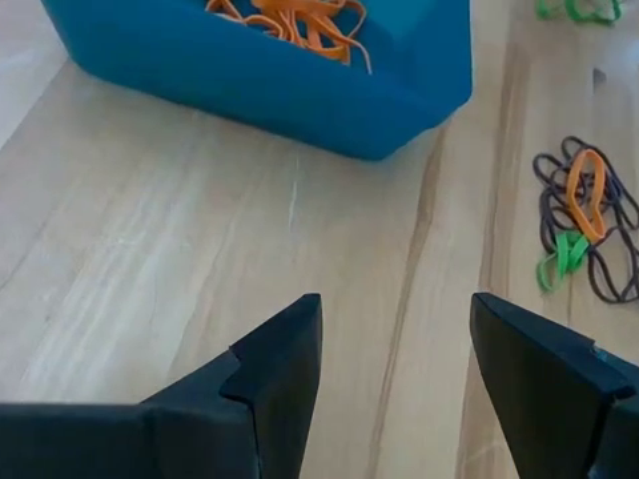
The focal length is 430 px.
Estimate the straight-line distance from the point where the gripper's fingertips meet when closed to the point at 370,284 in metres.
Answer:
0.112

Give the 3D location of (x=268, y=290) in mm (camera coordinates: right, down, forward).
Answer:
(-23, 24, 201)

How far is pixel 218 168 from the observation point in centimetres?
21.3

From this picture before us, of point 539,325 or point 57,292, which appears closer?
point 539,325

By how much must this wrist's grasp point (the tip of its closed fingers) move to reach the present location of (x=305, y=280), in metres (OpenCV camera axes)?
(-0.026, -0.001, 0.101)

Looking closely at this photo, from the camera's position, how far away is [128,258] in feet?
0.614

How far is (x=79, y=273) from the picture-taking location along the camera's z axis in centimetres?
17.9

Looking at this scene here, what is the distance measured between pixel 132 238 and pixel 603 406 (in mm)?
181

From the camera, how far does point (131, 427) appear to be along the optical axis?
0.036 m

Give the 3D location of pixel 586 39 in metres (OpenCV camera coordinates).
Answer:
(0.242, -0.182, 0.370)

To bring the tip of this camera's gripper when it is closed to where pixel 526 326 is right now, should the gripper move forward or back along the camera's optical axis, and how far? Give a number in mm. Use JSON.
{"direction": "back", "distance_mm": 28}

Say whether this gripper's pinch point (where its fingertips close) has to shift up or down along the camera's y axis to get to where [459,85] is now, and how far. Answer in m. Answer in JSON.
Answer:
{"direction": "up", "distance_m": 0.092}

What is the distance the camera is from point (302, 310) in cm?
9.3

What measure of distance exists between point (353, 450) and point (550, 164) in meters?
0.237

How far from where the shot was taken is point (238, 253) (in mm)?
203

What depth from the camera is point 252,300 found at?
0.648 feet

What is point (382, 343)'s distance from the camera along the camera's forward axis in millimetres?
211

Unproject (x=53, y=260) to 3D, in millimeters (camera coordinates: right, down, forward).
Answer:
(-104, 8, 178)

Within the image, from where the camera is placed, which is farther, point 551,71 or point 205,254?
point 551,71

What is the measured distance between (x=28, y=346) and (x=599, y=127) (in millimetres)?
398

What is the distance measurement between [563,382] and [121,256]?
0.172 meters

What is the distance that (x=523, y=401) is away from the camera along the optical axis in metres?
0.077

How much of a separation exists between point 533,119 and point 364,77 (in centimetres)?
19.4

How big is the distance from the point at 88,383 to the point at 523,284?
0.752ft

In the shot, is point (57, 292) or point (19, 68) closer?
point (57, 292)

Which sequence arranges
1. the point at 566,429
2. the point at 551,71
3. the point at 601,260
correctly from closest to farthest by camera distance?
1. the point at 566,429
2. the point at 601,260
3. the point at 551,71

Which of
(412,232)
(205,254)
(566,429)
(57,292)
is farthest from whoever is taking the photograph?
(412,232)
